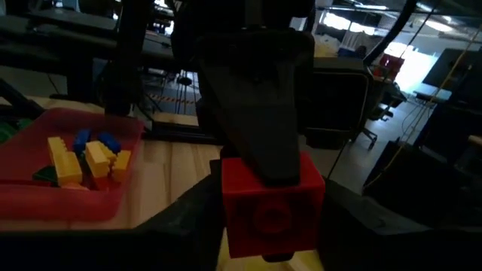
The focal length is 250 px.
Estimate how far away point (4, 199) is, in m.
0.323
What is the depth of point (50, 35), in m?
0.778
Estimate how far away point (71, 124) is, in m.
0.527
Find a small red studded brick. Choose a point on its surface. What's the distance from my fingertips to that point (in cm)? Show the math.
Where the fingertips would meet: pixel (266, 178), depth ≈ 10.9 cm
Small red studded brick: pixel (272, 203), depth ≈ 7.8 cm
Ahead = object depth - fingertip depth = 7.8 - 10.9 = -3.1 cm
Right of the fingertips ≈ -0.1 cm
Down from the fingertips ≈ 0.3 cm
Distance = √(ahead² + right² + down²) = √((-3.1)² + (-0.1)² + 0.3²) = 3.1 cm
